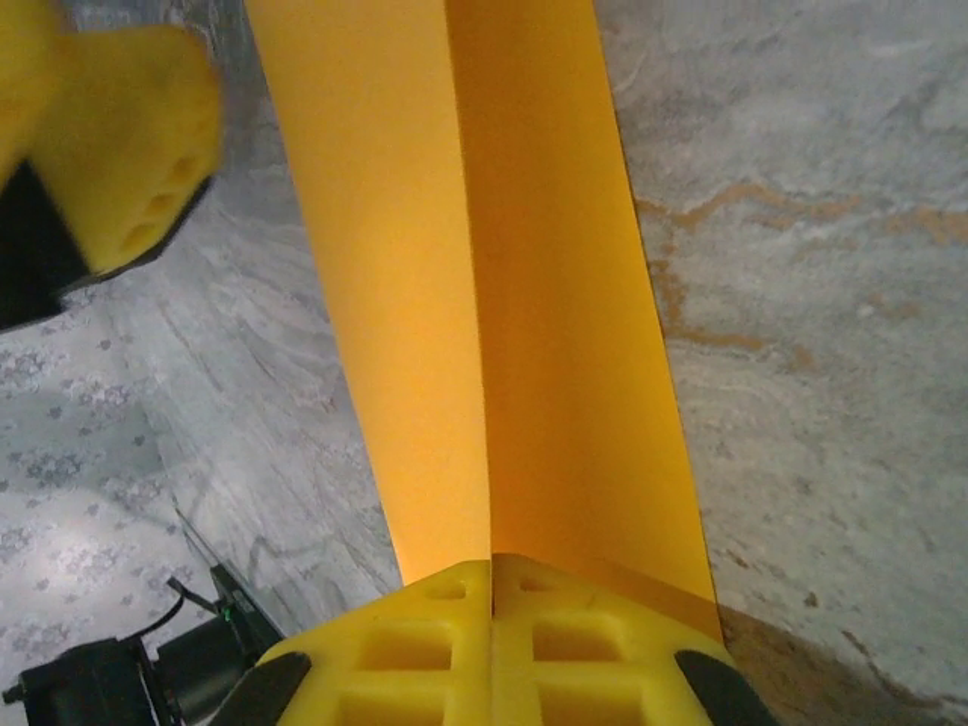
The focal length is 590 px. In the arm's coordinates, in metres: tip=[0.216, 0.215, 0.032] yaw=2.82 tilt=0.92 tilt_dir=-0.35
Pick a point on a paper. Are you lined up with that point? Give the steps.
Paper: at (484, 273)
Where the gripper would land if it went straight down: (578, 535)
Error right in the picture ≈ -0.015 m
Error up in the picture ≈ 0.046 m
Picture right, in the arm's axes = (cos(yaw), sin(yaw)) = (cos(2.82), sin(2.82)) = (-0.949, 0.316)
Picture up, in the arm's axes = (-sin(yaw), cos(yaw)) = (-0.316, -0.949)
Move = error right * picture right + error up * picture up = -0.015 * (-0.949, 0.316) + 0.046 * (-0.316, -0.949) = (0.000, -0.048) m
Target = tip + move = (0.216, 0.215) + (0.000, -0.048) = (0.216, 0.167) m
Length of the move = sqrt(0.000^2 + (-0.048)^2) = 0.048 m
Lined up (within 0.02 m)? 0.048 >= 0.02, so no
